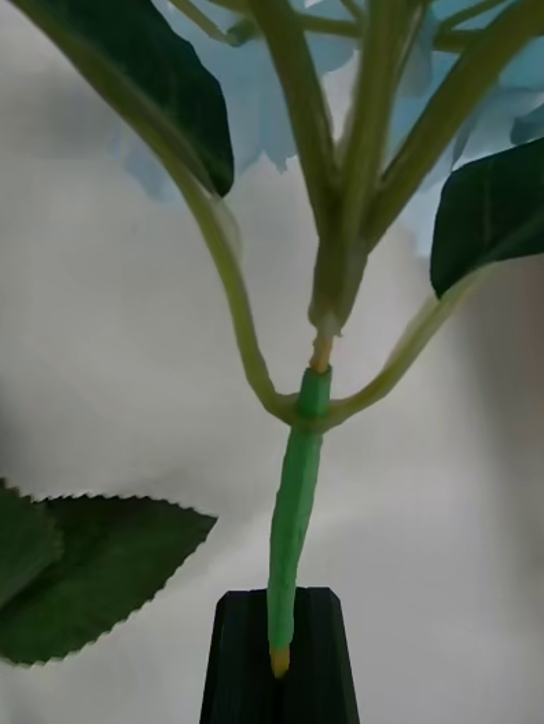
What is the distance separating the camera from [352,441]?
0.518 ft

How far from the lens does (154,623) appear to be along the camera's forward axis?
15.0 cm

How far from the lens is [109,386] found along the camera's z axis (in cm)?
13.7

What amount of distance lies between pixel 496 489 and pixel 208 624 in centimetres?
9.7

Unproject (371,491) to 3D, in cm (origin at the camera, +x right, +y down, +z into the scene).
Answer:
(2.9, 3.8, 16.2)

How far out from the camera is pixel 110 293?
0.134 meters

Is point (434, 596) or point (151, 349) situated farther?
point (434, 596)

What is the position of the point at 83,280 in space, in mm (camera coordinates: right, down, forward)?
(-46, -20, 131)

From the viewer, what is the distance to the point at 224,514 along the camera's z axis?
0.151 meters

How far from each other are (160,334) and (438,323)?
8.1 cm

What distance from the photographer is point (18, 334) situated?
0.129 meters

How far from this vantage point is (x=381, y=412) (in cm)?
15.9

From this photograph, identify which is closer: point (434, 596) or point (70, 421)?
point (70, 421)

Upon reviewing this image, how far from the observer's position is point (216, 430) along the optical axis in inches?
5.76

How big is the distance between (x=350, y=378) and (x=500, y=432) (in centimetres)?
5.5

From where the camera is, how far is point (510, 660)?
0.186 metres

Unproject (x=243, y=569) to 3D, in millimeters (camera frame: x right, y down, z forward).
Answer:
(-8, 59, 155)

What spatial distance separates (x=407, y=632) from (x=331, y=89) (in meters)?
0.164

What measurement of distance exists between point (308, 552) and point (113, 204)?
0.110 m

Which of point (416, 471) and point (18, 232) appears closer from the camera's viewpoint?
point (18, 232)

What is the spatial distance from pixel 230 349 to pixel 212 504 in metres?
0.043
